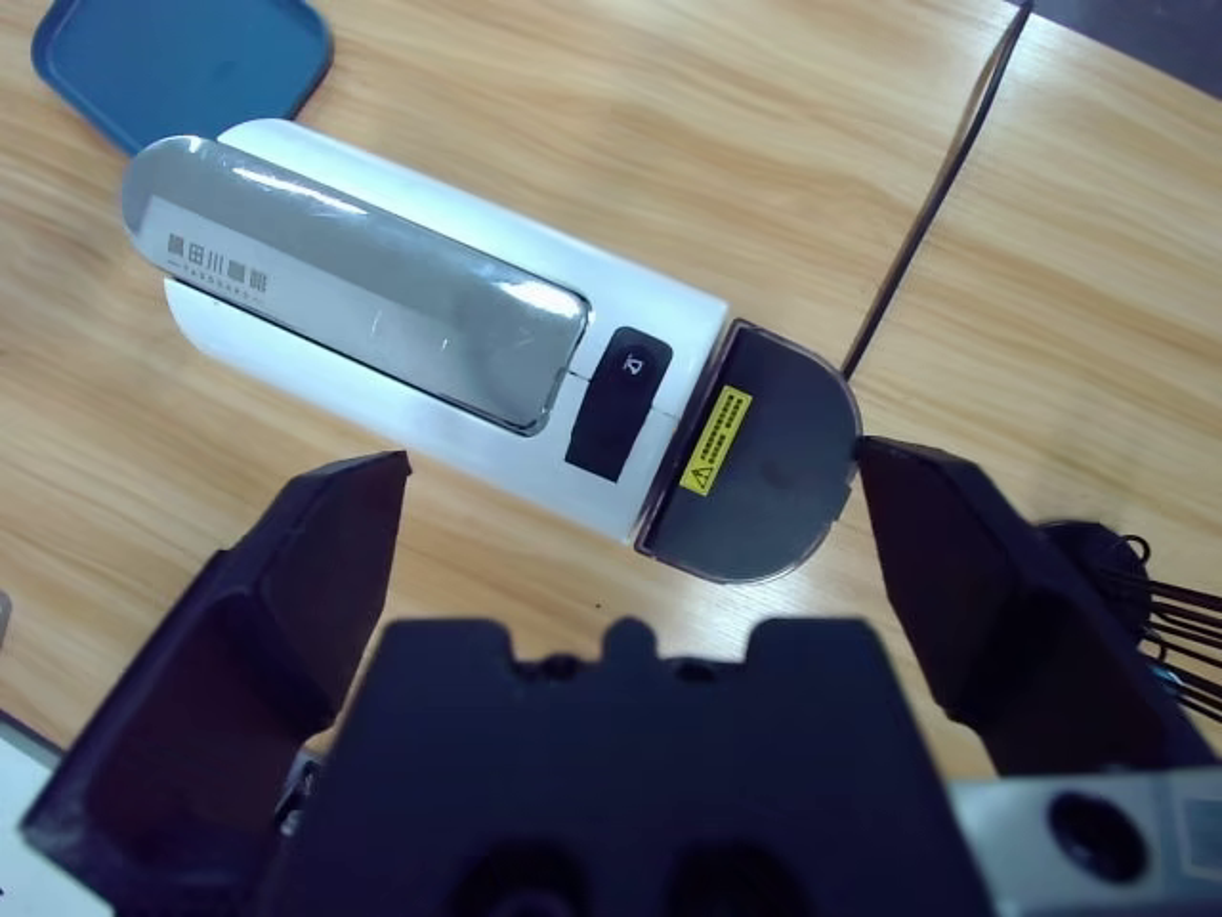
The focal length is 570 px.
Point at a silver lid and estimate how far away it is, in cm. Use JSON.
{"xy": [354, 287], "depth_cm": 18.8}
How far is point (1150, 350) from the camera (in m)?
0.37
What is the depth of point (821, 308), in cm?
38.9
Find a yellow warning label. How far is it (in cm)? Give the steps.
Pixel: (720, 436)
Edges: (692, 491), (738, 391)
Span in the image = √((738 − 692)² + (491 − 391)²) = 110 px
True span ≈ 4.5 cm
Depth = focal length × true span ÷ span in the image = 570 × 4.5 ÷ 110 = 23.3 cm
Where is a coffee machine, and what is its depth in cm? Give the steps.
Pixel: (461, 365)
Edges: (126, 176), (845, 500)
Span in the image = √((845 − 126)² + (500 − 176)²) = 789 px
True span ≈ 28.3 cm
Depth = focal length × true span ÷ span in the image = 570 × 28.3 ÷ 789 = 20.4 cm
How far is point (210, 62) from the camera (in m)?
0.42
